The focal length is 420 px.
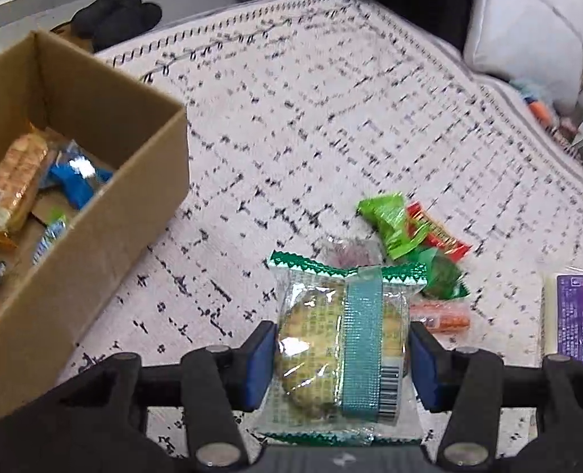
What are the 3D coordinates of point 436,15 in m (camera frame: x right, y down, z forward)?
(0.209, -0.334, 0.545)

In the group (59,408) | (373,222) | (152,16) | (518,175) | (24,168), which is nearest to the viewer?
(59,408)

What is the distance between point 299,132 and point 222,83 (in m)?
0.091

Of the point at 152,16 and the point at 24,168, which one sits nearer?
the point at 24,168

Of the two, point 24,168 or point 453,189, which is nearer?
point 24,168

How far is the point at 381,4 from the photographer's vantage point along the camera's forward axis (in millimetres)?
580

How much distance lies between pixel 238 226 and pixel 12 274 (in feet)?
0.558

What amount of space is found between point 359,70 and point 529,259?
28.7cm

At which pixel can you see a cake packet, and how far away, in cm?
(340, 351), 13.4 cm

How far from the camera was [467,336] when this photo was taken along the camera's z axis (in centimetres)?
31.2

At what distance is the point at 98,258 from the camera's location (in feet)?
0.680

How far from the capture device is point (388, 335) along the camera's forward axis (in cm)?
13.5

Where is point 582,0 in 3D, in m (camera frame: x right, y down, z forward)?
(0.587, -0.499, 0.623)

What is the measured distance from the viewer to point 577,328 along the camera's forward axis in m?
0.186

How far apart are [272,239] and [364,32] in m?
0.373

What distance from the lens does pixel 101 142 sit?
0.936 feet

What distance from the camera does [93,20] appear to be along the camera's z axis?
38.80 inches

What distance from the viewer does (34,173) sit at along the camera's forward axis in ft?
0.835
